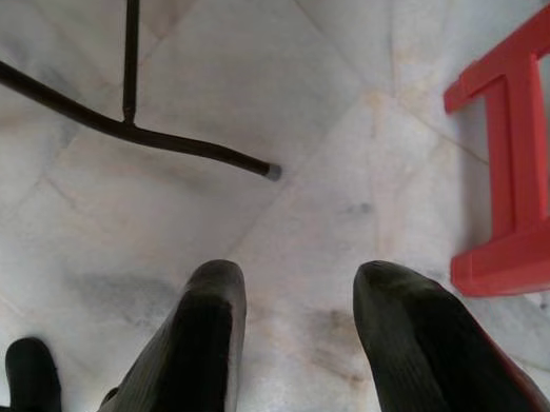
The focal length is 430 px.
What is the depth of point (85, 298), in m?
0.665
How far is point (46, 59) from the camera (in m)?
0.730
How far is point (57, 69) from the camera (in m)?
0.726
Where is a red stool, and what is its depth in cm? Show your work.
Pixel: (521, 155)
Opposite edges: (508, 36), (508, 294)
Size in pixels = 294 - 36 = 258 px
Physical size: about 33.5 cm
Depth = focal length * physical size / size in pixels = 430 * 33.5 / 258 = 55.8 cm
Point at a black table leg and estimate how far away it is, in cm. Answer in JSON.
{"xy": [87, 113], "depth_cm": 50.4}
